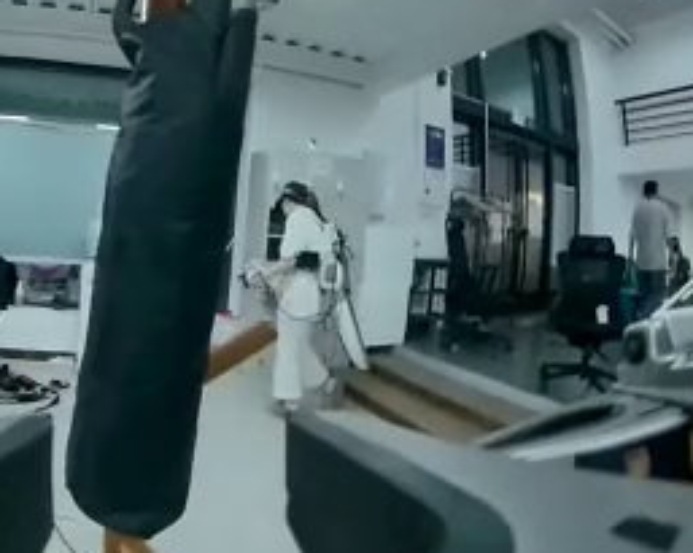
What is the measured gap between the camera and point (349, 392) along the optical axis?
3.05 m

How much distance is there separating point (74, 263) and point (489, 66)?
6.00 metres

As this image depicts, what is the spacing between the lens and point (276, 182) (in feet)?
9.73

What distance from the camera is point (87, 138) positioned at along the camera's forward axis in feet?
8.64

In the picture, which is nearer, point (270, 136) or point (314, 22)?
point (314, 22)

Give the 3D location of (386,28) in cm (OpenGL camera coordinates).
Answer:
(43.8, 187.8, -298.4)

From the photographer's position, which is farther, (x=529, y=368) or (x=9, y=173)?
(x=529, y=368)

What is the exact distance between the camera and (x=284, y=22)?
2.78m

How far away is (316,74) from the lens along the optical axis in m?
3.39

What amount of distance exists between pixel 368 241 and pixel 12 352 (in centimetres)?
286.8

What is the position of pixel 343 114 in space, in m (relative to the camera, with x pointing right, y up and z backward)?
(0.040, 1.469, -3.695)

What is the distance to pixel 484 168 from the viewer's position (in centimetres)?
567.5

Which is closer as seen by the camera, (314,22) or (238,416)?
(238,416)

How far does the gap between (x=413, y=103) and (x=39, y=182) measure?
376.4 centimetres

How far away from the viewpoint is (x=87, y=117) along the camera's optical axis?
2.61 m

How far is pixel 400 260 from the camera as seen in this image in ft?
11.73

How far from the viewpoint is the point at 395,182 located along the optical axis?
417.8 centimetres

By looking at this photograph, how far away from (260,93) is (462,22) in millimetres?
1663

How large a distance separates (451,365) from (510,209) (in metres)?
3.25

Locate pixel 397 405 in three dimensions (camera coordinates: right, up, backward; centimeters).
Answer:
(35.5, -83.2, -278.9)

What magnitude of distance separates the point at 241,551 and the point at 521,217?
588.8cm
